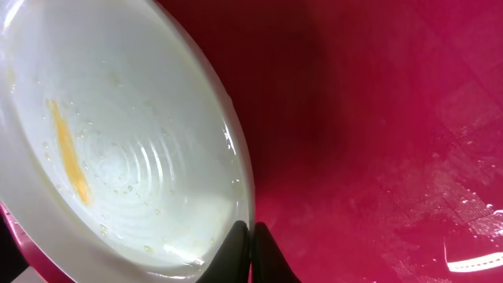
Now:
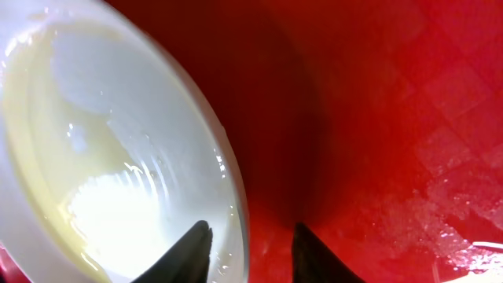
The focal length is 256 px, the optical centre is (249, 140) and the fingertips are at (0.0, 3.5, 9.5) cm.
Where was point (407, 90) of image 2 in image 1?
[432, 42]
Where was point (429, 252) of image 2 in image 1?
[448, 220]
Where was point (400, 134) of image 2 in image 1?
[421, 92]
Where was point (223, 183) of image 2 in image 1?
[230, 151]
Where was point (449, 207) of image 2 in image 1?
[472, 172]
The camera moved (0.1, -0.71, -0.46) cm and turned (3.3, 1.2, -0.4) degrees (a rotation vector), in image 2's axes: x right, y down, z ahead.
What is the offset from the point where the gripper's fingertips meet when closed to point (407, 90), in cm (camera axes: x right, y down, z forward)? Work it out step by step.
In image 1: (432, 42)
Lens distortion: small
Corrected for the turn = (432, 42) rotated by (-3.3, -1.2, 0.4) degrees = (421, 61)
Parallax in y = 61 − 90 = -29 px
Pixels from centre = 61 − 140 = -79 px
Depth = (focal length × move down − pixels from centre × move ahead) ÷ parallax = (256 × (-0.71) − (-79) × (-0.46)) ÷ (-29) = (-181.76 − 36.34) ÷ (-29) = -218.1 ÷ (-29) = 7.5 cm
Right of the camera = (x − centre x) × depth ÷ focal length = (407 − 249) × 7.5 ÷ 256 = 4.6 cm
Down from the camera = (y − centre y) × depth ÷ focal length = (90 − 140) × 7.5 ÷ 256 = -1.5 cm
From the fingertips = (right, down, depth) − fingertips = (4.6, -1.5, 7.5) − (0.0, 3.5, 9.5) = (4.6, -5.0, -2.0) cm
Between the fingers? no
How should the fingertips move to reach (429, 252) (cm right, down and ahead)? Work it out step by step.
In image 1: (448, 220)
Lens distortion: small
Corrected for the turn = (448, 220) rotated by (-3.3, -1.2, 0.4) degrees = (443, 236)
Parallax in y = 236 − 252 = -16 px
Pixels from centre = 236 − 140 = 96 px
Depth = (focal length × move down − pixels from centre × move ahead) ÷ parallax = (256 × (-0.71) − 96 × (-0.46)) ÷ (-16) = (-181.76 − (-44.16)) ÷ (-16) = -137.6 ÷ (-16) = 8.6 cm
Right of the camera = (x − centre x) × depth ÷ focal length = (429 − 249) × 8.6 ÷ 256 = 6.0 cm
Down from the camera = (y − centre y) × depth ÷ focal length = (252 − 140) × 8.6 ÷ 256 = 3.8 cm
From the fingertips = (right, down, depth) − fingertips = (6.0, 3.8, 8.6) − (0.0, 3.5, 9.5) = (6.0, 0.3, -0.9) cm
Between the fingers? no
